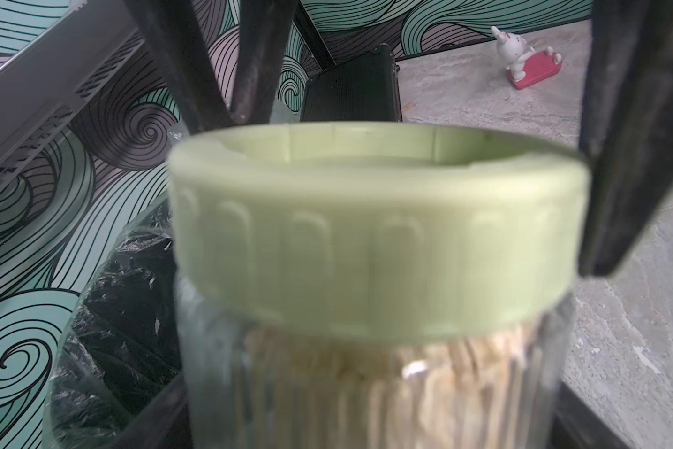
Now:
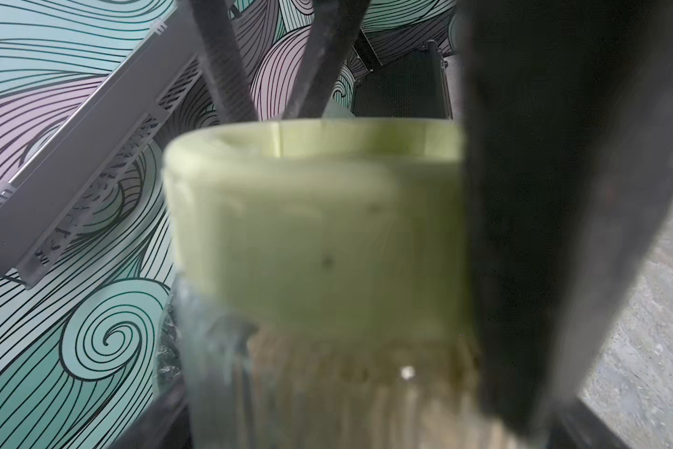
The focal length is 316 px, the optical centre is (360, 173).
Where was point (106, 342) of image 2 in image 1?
[4, 364]
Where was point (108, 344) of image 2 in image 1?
[6, 366]
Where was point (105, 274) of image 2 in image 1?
[5, 284]
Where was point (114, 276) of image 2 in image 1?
[17, 287]
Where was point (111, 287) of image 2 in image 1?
[13, 299]
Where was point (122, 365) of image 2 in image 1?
[24, 390]
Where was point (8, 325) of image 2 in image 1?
out of view
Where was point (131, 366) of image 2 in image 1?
[36, 390]
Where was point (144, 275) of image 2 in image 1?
[57, 285]
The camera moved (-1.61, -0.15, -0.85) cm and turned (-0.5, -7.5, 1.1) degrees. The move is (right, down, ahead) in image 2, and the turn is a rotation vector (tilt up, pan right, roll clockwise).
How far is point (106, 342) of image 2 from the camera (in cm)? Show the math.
Match in image 1: (4, 364)
Lens distortion: small, but non-square pixels can throw off triangulation
Depth by eye ≈ 46.4 cm
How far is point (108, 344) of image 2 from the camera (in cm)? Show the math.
Match in image 1: (6, 366)
Lens distortion: small, but non-square pixels can throw off triangulation
Depth by eye ≈ 46.5 cm
